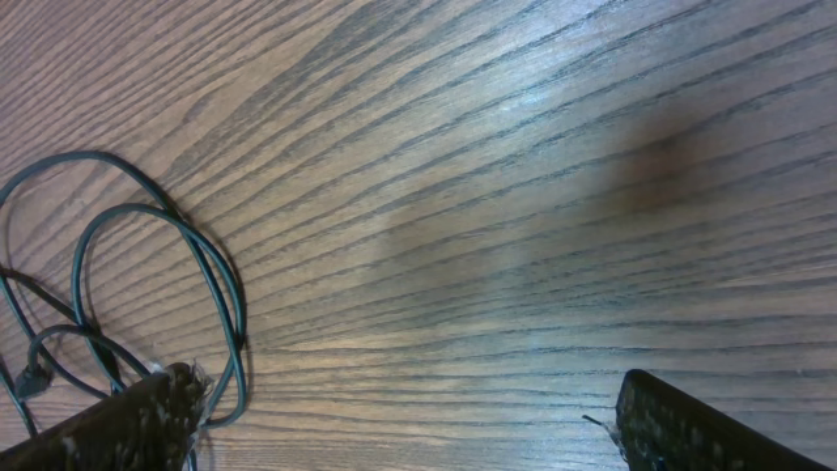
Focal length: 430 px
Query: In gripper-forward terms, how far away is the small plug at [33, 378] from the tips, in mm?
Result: Roughly 158 mm
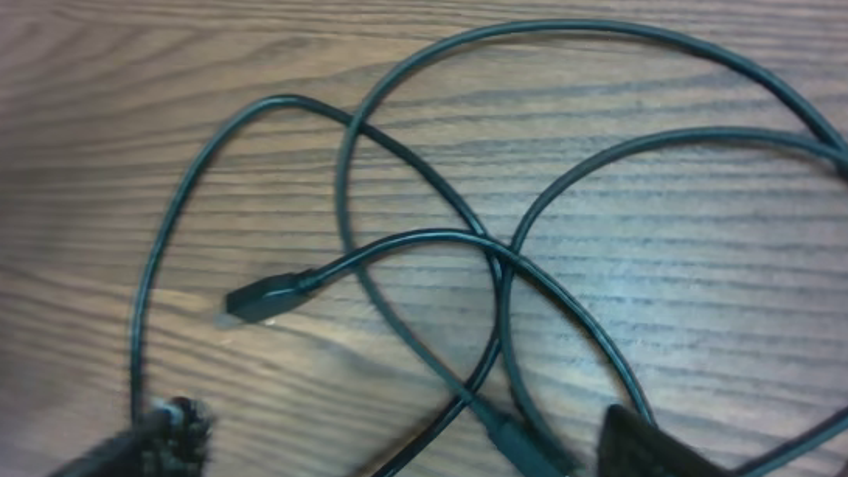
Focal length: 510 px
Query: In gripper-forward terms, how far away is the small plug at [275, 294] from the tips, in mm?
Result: Roughly 91 mm
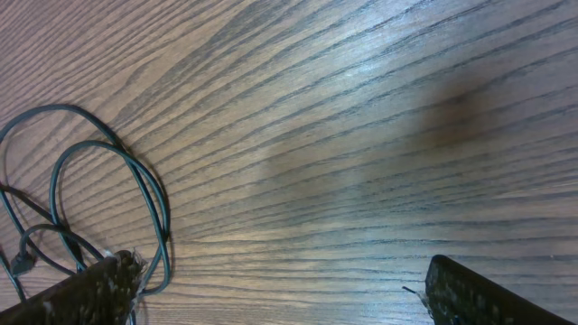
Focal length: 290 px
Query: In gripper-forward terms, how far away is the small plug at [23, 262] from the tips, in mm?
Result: Roughly 159 mm
